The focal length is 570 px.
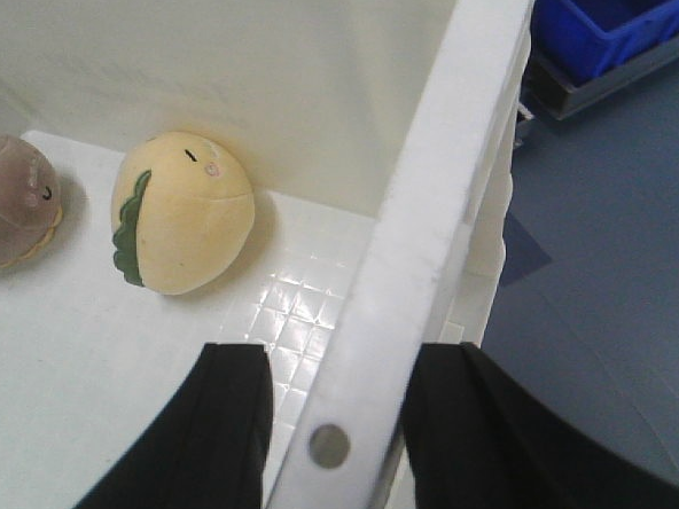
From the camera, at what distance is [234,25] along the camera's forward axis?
23.7cm

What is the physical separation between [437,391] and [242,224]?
24.3 cm

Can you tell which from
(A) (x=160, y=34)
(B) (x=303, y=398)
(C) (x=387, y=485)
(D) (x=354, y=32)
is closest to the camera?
(C) (x=387, y=485)

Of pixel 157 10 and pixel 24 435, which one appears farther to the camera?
pixel 24 435

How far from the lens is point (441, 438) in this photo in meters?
0.083

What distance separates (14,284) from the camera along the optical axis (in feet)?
1.237

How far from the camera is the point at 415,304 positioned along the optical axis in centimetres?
10.1

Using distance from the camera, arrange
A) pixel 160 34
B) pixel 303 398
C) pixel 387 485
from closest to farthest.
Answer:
1. pixel 387 485
2. pixel 160 34
3. pixel 303 398

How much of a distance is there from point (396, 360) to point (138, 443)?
0.042 metres

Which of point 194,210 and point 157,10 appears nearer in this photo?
point 157,10

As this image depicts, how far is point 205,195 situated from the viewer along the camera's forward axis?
1.000 ft

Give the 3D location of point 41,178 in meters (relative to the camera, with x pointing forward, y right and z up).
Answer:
(0.350, -0.185, 0.048)

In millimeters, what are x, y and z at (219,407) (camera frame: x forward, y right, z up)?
(86, -18, -23)

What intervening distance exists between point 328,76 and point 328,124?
0.036 m

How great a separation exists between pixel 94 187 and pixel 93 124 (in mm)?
45

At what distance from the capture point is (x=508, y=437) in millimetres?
79

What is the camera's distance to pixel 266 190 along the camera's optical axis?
1.197ft

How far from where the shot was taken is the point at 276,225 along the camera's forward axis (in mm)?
356

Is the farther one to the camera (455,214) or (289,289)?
(289,289)

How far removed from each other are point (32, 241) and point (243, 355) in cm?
31.7

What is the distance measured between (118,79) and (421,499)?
28.9 cm

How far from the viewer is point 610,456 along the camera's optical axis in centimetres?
7.4

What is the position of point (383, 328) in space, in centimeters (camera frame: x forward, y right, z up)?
(9.9, 0.8, -1.3)
